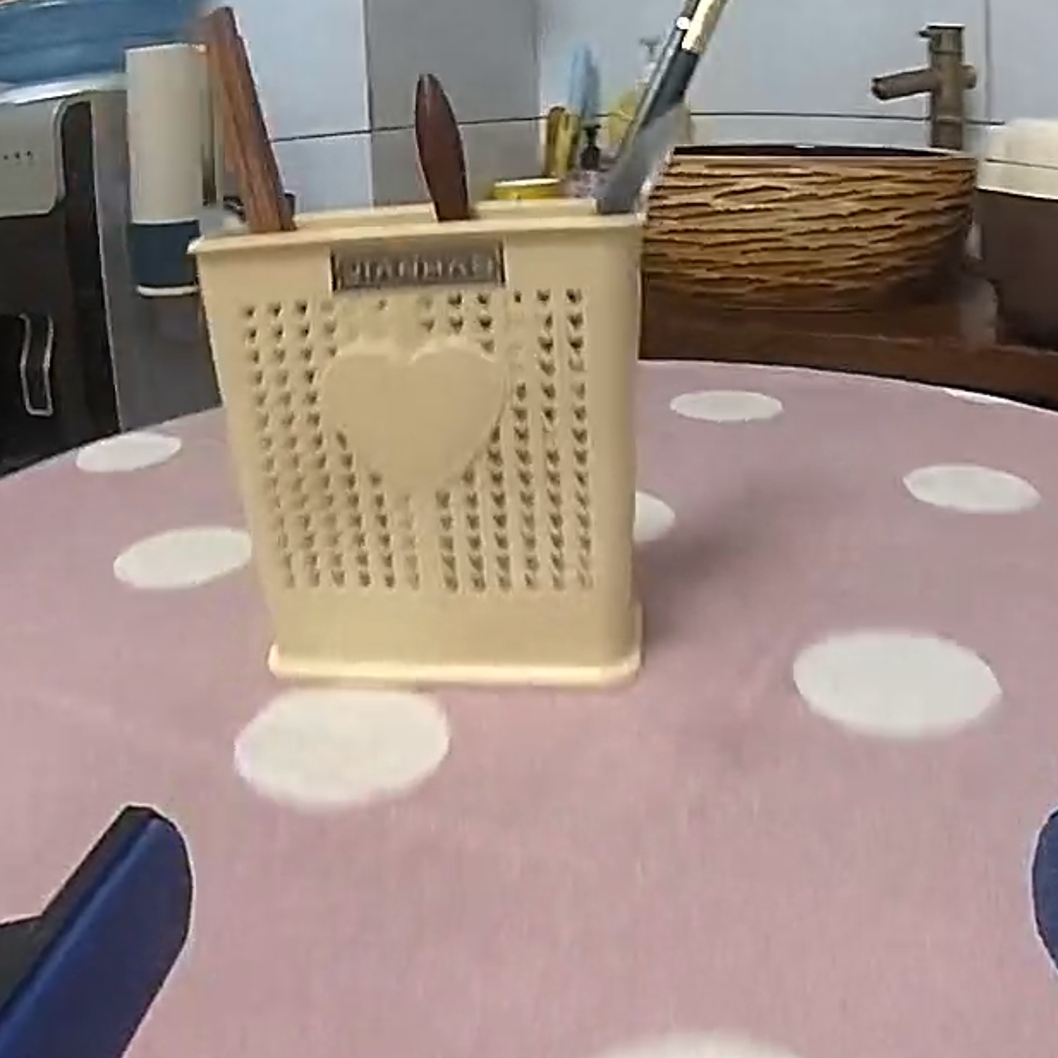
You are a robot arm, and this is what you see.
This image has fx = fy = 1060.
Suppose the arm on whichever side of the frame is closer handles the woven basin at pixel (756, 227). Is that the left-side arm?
no
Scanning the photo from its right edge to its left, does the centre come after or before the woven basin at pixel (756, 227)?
after
